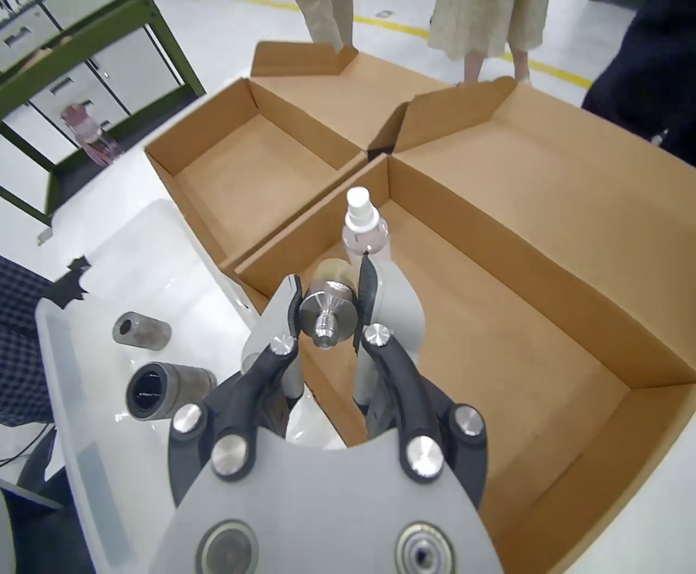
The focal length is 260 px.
- distance camera the larger dark-bored cylinder located at (164,388)
Answer in mm. A rough figure will do.
- Roughly 226 millimetres
- The small grey sleeve located at (142,329): less than 200 millimetres from camera? Reply YES or NO.
- NO
- Say how far the larger dark-bored cylinder located at (164,388) is from the small grey sleeve located at (142,329). Answer in mm. A rough figure will do.
- Roughly 105 millimetres
- By how much does the camera's distance to the spot at pixel (308,275) exceed its distance to the spot at pixel (507,546)? Answer in mm. A rough figure will do.
- Roughly 147 millimetres
